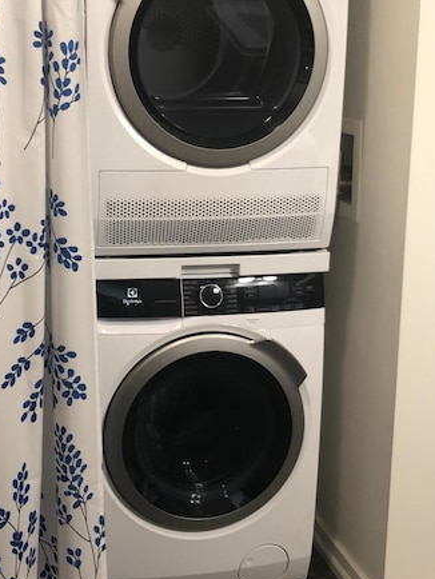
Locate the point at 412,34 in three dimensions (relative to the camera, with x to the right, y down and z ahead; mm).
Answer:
(466, -610, 2113)

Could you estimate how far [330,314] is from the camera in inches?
105

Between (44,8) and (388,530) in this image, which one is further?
(388,530)

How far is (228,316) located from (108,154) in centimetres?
53

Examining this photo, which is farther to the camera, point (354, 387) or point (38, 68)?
point (354, 387)

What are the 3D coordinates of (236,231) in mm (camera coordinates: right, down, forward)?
(49, -150, 2280)

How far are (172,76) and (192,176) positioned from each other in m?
0.25

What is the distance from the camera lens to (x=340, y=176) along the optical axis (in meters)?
2.50

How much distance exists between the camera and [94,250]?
6.99 feet

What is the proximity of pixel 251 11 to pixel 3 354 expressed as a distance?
103cm

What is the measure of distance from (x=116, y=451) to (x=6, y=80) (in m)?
0.97

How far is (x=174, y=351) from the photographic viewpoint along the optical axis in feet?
7.42

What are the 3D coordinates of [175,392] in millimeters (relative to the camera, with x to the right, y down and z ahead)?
(-112, 271, 2359)

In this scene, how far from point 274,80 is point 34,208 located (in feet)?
2.32

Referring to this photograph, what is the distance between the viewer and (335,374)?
2.64 metres

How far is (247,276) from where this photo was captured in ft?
7.64

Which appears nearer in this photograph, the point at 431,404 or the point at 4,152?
the point at 4,152

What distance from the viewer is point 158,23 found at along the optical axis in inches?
83.1

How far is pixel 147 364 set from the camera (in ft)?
7.38

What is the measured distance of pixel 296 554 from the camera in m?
2.52

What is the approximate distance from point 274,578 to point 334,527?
28 cm
